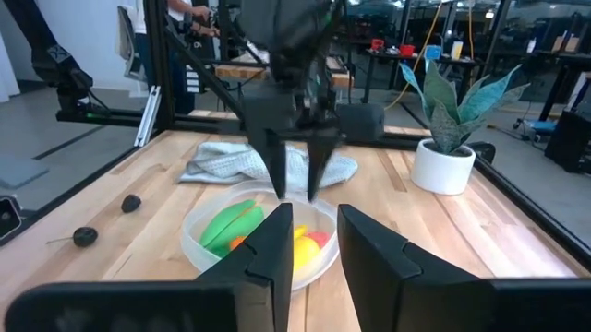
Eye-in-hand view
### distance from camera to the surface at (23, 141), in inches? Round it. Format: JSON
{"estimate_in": 106}

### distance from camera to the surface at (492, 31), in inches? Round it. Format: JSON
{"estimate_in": 145}

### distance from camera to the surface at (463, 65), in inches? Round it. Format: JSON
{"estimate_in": 137}

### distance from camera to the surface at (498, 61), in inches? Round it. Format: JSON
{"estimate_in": 152}

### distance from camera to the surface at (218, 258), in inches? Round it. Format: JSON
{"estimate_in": 12}

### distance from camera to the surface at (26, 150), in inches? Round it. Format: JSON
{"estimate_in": 101}

